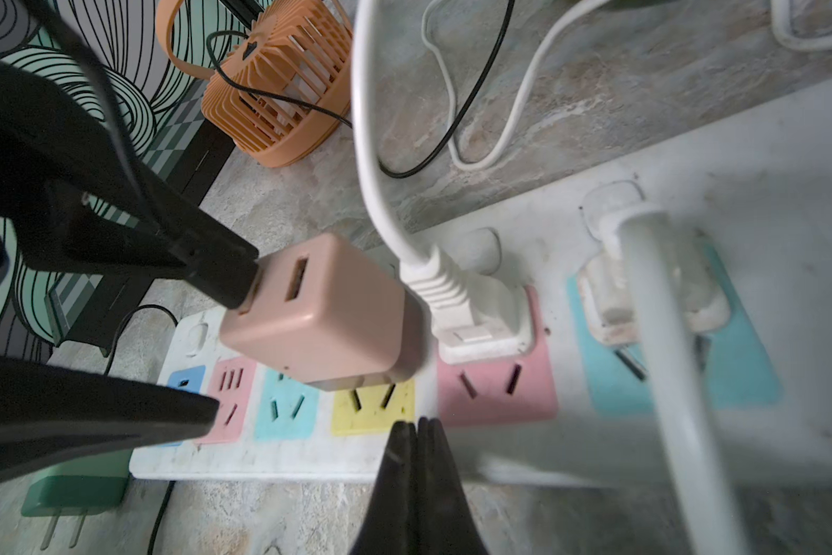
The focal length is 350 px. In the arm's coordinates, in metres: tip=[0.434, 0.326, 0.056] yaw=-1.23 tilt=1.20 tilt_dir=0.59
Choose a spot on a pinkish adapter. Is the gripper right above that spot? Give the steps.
Pinkish adapter: at (329, 323)
Where the gripper would land: (483, 461)
Gap right in the picture ≈ -0.008 m
Gap up in the picture ≈ 0.021 m
Picture right, in the arm's axes = (cos(yaw), sin(yaw)) = (cos(-1.23), sin(-1.23)) = (0.334, -0.942)
Picture up, in the arm's axes = (-sin(yaw), cos(yaw)) = (0.942, 0.334)
Move = gap right · picture right + gap up · picture up = -0.008 · (0.334, -0.942) + 0.021 · (0.942, 0.334) = (0.017, 0.015) m
New position = tip + move = (0.434, 0.326) + (0.017, 0.015) = (0.451, 0.341) m
Length of the move = √(0.017² + 0.015²) = 0.023 m
Lined up (within 0.02 m)? 0.023 ≥ 0.02, so no
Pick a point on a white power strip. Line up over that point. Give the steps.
White power strip: at (788, 179)
Where the gripper would land: (483, 461)
Gap right in the picture ≈ 0.101 m
Gap up in the picture ≈ 0.044 m
Picture right, in the arm's axes = (cos(yaw), sin(yaw)) = (cos(-1.23), sin(-1.23)) = (0.334, -0.942)
Picture up, in the arm's axes = (-sin(yaw), cos(yaw)) = (0.942, 0.334)
Move = gap right · picture right + gap up · picture up = 0.101 · (0.334, -0.942) + 0.044 · (0.942, 0.334) = (0.075, -0.080) m
New position = tip + move = (0.434, 0.326) + (0.075, -0.080) = (0.509, 0.246) m
Length of the move = √(0.075² + (-0.080)²) = 0.110 m
Already lined up (within 0.02 m)? 0.110 ≥ 0.02, so no
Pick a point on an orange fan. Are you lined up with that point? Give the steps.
Orange fan: at (290, 60)
Where the gripper would land: (483, 461)
Gap right in the picture ≈ -0.091 m
Gap up in the picture ≈ 0.238 m
Picture right, in the arm's axes = (cos(yaw), sin(yaw)) = (cos(-1.23), sin(-1.23)) = (0.334, -0.942)
Picture up, in the arm's axes = (-sin(yaw), cos(yaw)) = (0.942, 0.334)
Move = gap right · picture right + gap up · picture up = -0.091 · (0.334, -0.942) + 0.238 · (0.942, 0.334) = (0.194, 0.165) m
New position = tip + move = (0.434, 0.326) + (0.194, 0.165) = (0.628, 0.491) m
Length of the move = √(0.194² + 0.165²) = 0.255 m
Lined up (within 0.02 m)? 0.255 ≥ 0.02, so no
